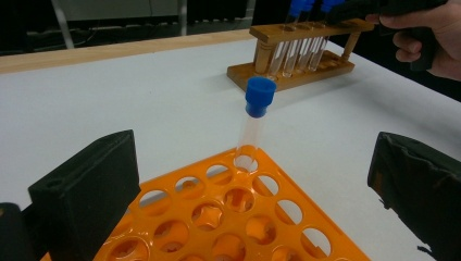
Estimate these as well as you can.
How wide must the gripper open to fit around the blue cap @ column 261, row 87, in cm?
1.5 centimetres or so.
Give me a length estimate for the blue cap @ column 261, row 87. Measure in cm.
I make the blue cap @ column 261, row 87 about 2.3 centimetres.
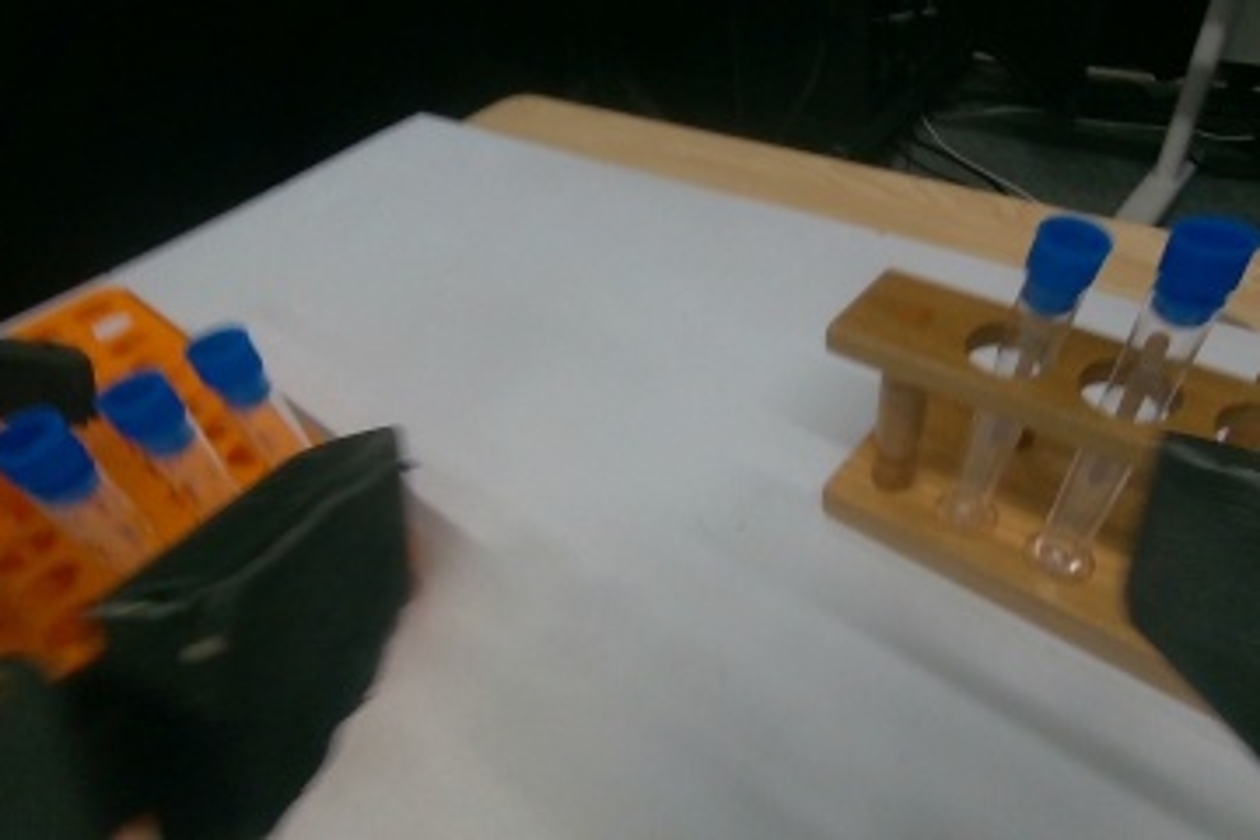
Give me a length estimate for the blue screw cap @ column 222, row 358. Measure in cm.
I make the blue screw cap @ column 222, row 358 about 2.1 centimetres.
